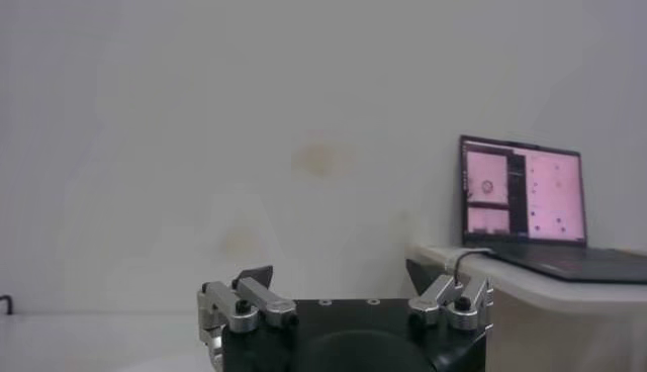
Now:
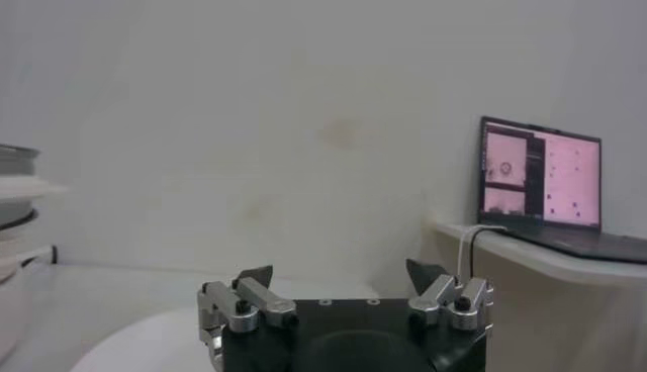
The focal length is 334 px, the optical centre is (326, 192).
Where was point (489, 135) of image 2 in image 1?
[469, 154]
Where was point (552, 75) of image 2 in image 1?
[527, 91]
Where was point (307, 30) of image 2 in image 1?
[277, 57]
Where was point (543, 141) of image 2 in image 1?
[523, 157]
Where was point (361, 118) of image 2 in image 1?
[337, 143]
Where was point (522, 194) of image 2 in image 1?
[505, 212]
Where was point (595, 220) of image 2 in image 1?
[581, 235]
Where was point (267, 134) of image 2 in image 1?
[239, 164]
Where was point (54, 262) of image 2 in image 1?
[9, 313]
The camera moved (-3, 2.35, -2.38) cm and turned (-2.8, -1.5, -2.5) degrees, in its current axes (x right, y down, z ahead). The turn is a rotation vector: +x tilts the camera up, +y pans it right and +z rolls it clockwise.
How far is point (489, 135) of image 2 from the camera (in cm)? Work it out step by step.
In image 1: (469, 154)
Lens distortion: small
Without the rotation = (469, 154) rotated by (2.8, 1.5, 2.5) degrees = (482, 143)
Parallax in y = 143 - 135 = 8 px, too small to triangulate
Depth ~ 77.4 cm
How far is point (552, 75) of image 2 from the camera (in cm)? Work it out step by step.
In image 1: (527, 91)
Lens distortion: small
Without the rotation = (527, 91) rotated by (2.8, 1.5, 2.5) degrees = (547, 80)
Parallax in x = 547 - 552 = -5 px, too small to triangulate
Depth ~ 80.7 cm
